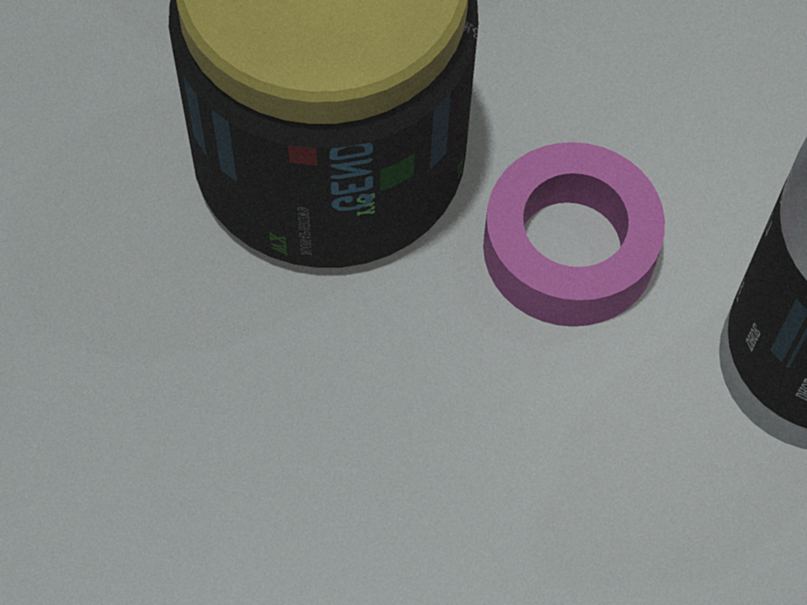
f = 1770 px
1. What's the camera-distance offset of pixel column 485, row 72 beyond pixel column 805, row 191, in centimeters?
14.0
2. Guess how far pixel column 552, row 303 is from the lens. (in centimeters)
52.8
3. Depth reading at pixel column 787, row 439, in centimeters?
52.3
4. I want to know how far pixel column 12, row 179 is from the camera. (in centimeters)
55.9
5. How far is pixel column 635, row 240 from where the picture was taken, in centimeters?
53.2
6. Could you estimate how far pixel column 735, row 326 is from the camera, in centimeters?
51.3
